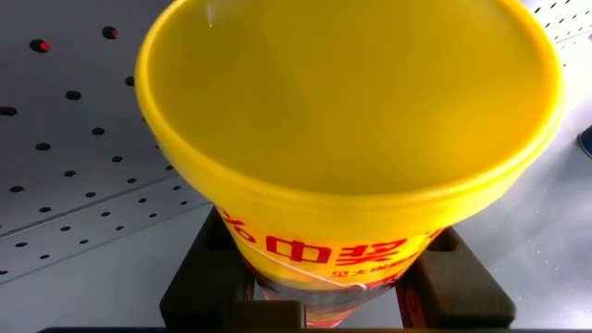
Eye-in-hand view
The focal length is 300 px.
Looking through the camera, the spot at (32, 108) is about 15.4 centimetres away.
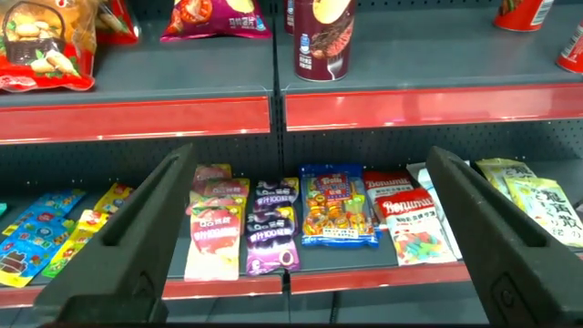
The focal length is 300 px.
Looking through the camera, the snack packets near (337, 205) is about 68.9 centimetres away.
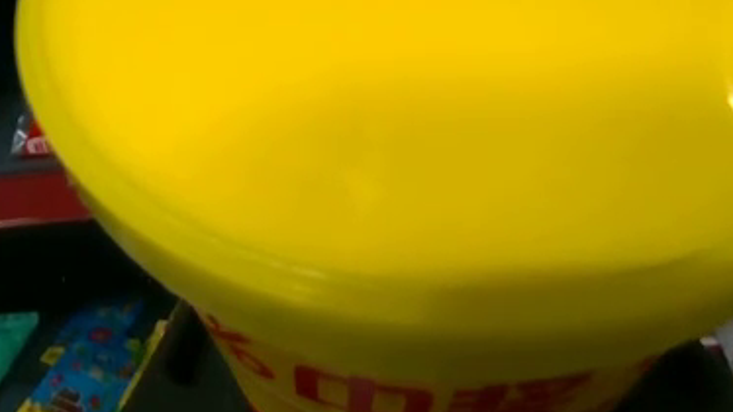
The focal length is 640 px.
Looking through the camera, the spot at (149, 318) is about 90.7 centimetres away.
